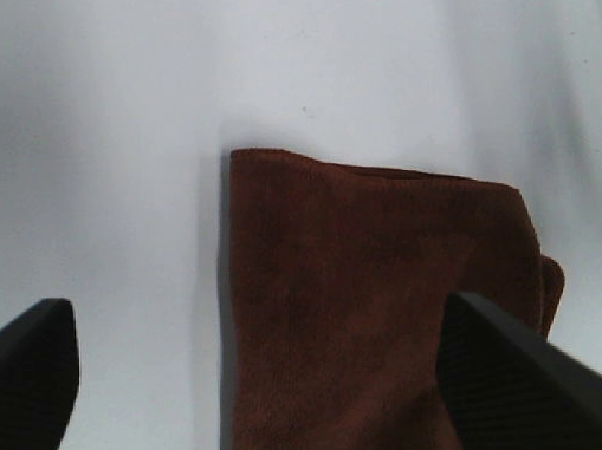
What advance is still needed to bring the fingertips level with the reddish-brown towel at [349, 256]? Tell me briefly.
The approach depth from the fingertips to the reddish-brown towel at [349, 256] is about 0.14m.
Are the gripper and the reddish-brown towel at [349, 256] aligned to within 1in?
nope
